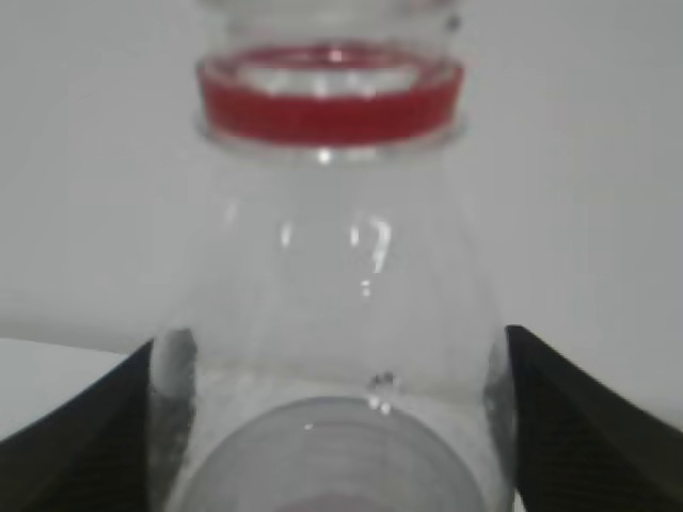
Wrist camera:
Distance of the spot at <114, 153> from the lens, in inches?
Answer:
Roughly 11.6 inches.
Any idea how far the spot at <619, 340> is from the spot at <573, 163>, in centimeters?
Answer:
Roughly 10.5 centimeters.
